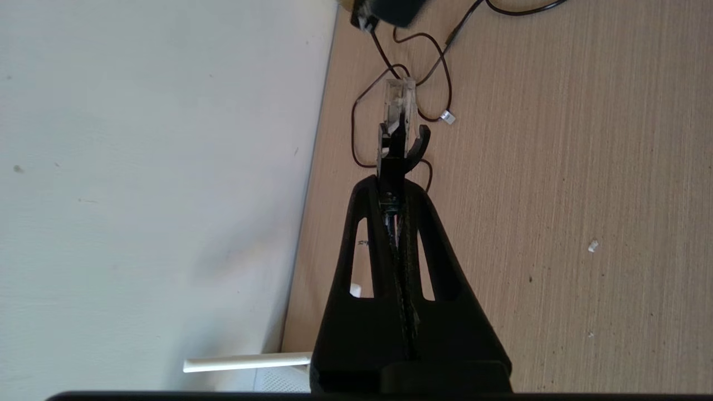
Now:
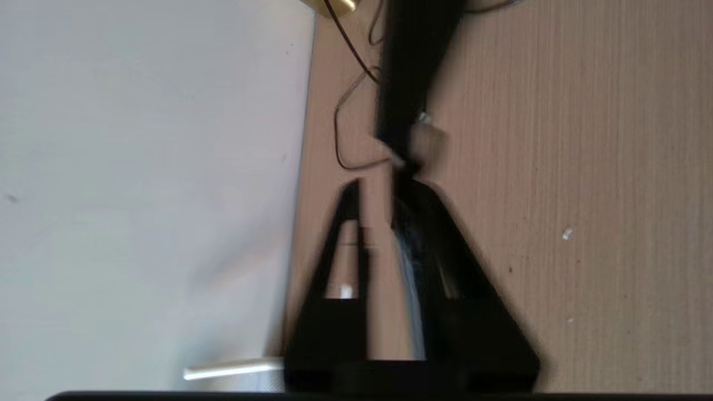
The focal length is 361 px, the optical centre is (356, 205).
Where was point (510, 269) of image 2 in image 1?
[530, 279]
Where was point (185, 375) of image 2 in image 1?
[184, 368]
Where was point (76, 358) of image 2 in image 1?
[72, 344]
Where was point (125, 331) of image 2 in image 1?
[125, 317]
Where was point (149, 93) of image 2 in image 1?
[166, 72]
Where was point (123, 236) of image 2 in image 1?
[130, 218]
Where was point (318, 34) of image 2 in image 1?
[339, 27]
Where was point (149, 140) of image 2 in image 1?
[163, 121]
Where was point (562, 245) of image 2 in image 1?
[587, 258]
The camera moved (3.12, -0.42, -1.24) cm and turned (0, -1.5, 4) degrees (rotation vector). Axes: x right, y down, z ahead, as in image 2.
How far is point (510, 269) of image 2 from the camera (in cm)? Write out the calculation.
Match in image 1: (530, 279)
Lens distortion: small
Without the rotation = (530, 279) rotated by (0, 1.5, -4) degrees = (547, 267)
Shift in x = 547 - 510 = 37 px
Pixels from centre = 547 - 356 = 191 px
Depth = (focal length * move right - pixels from centre * move ahead) / shift = (361 * 3.12 - 191 * (-1.24)) / 37 = (1126.32 - (-236.84)) / 37 = 1363.16 / 37 = 36.8 cm
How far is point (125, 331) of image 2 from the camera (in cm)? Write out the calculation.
Match in image 1: (125, 317)
Lens distortion: small
Without the rotation = (125, 317) rotated by (0, 1.5, -4) degrees = (146, 330)
Shift in x = 146 - 125 = 21 px
Pixels from centre = 146 - 356 = -210 px
Depth = (focal length * move right - pixels from centre * move ahead) / shift = (361 * 3.12 - (-210) * (-1.24)) / 21 = (1126.32 - 260.4) / 21 = 865.92 / 21 = 41.2 cm
